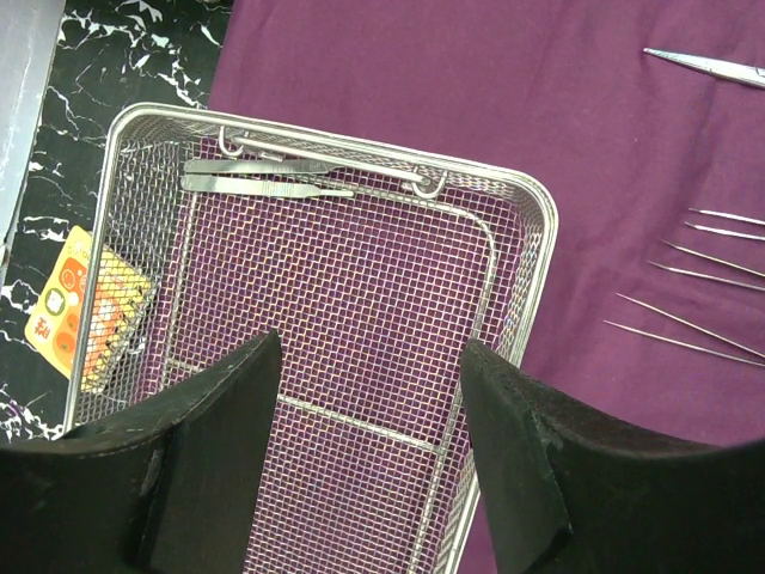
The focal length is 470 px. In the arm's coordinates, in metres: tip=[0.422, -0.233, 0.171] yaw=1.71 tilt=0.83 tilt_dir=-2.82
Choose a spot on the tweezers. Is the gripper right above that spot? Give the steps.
Tweezers: pixel (745, 74)
Spot straight below the gripper: (419, 305)
Gap right in the image: about 0.175 m
Gap up in the image: about 0.129 m
Image right, in the arm's axes = (cos(yaw), sin(yaw)) = (cos(1.71), sin(1.71)) = (-0.139, 0.990)
Image up, in the arm's axes = (-sin(yaw), cos(yaw)) = (-0.990, -0.139)
Move = gap right * image right + gap up * image up = 0.175 * (-0.139, 0.990) + 0.129 * (-0.990, -0.139) = (-0.152, 0.155) m
Goal = tip + move = (0.422, -0.233) + (-0.152, 0.155) = (0.270, -0.078) m
Length of the move = sqrt((-0.152)^2 + 0.155^2) = 0.217 m
Lined up (within 0.02 m)? 0.217 >= 0.02, so no
